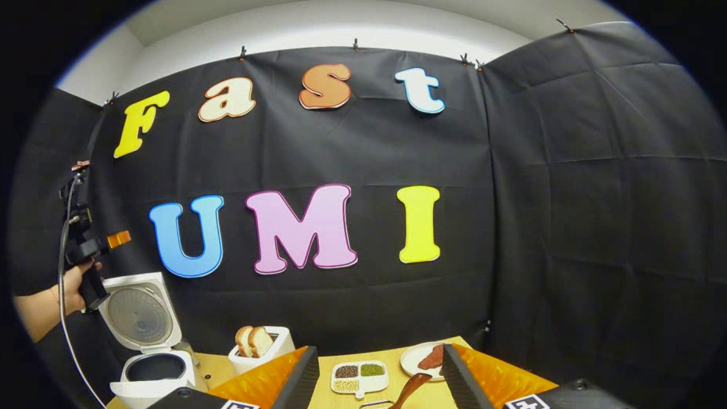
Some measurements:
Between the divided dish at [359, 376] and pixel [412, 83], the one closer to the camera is the divided dish at [359, 376].
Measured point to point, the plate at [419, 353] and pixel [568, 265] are 602 millimetres apart.
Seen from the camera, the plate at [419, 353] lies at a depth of 594 millimetres.
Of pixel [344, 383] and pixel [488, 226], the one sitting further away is pixel [488, 226].
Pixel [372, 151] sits 895 millimetres from the camera.
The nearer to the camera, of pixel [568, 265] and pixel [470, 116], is pixel [568, 265].
